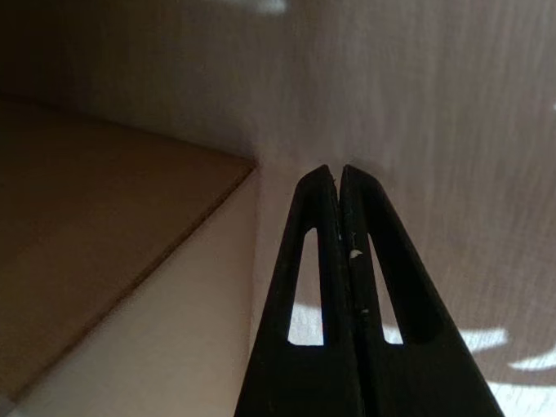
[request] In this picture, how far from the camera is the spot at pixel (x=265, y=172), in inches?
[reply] 6 inches
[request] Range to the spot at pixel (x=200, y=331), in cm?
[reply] 14 centimetres
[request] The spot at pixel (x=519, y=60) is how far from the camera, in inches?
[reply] 5 inches
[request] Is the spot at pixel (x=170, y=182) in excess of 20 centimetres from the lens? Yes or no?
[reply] no
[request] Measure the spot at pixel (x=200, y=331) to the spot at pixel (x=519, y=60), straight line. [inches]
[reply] 4 inches
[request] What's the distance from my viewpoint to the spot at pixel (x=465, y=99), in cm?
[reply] 13 centimetres
